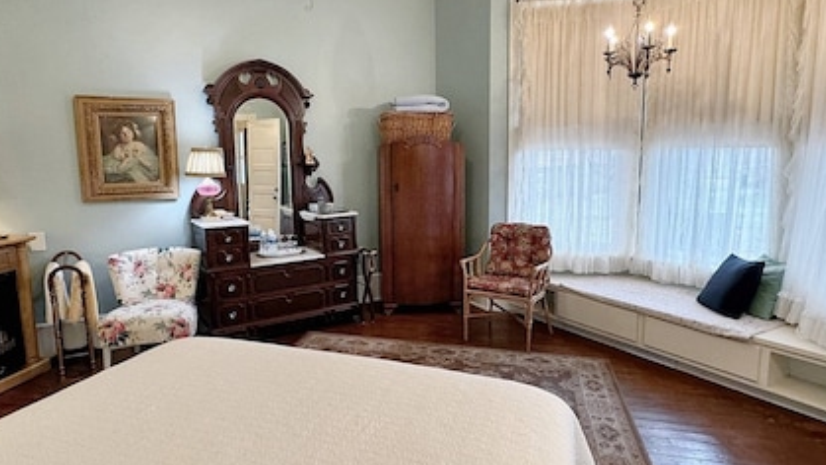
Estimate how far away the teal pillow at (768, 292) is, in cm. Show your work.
Edges: (778, 260), (759, 318)
Physical size: about 37.8 cm
Size in the image = sqrt((778 - 759)^2 + (318 - 260)^2) = 61 px
Focal length: about 500 px
Depth = focal length * physical size / size in the image = 500 * 37.8 / 61 = 309.8 cm
